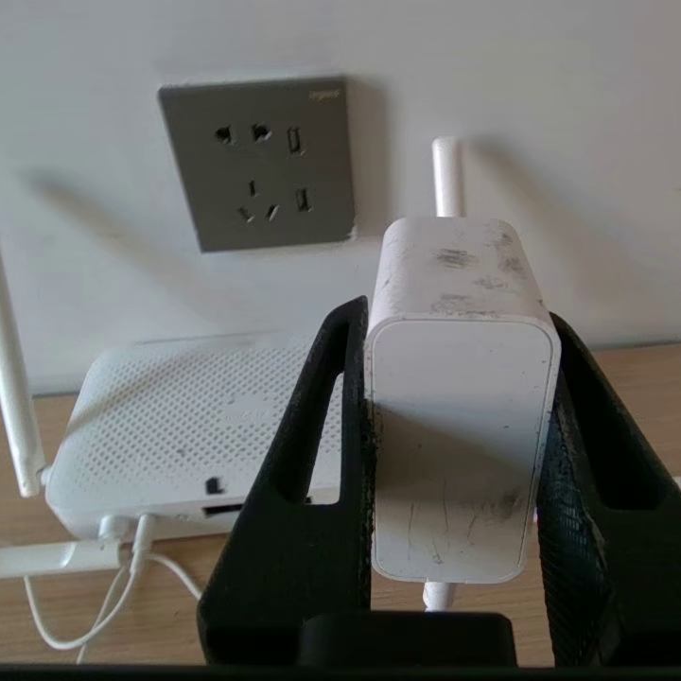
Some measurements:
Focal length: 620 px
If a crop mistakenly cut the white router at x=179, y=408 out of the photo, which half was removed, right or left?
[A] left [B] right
[A]
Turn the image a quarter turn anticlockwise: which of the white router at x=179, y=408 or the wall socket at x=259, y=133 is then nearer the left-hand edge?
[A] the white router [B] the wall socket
[B]
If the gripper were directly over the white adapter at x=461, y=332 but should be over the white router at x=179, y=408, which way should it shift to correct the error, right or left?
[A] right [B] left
[B]
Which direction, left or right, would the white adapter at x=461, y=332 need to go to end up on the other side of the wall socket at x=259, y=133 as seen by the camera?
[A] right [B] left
[B]
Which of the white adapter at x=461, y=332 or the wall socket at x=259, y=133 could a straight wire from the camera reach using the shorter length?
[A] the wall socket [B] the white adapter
[B]
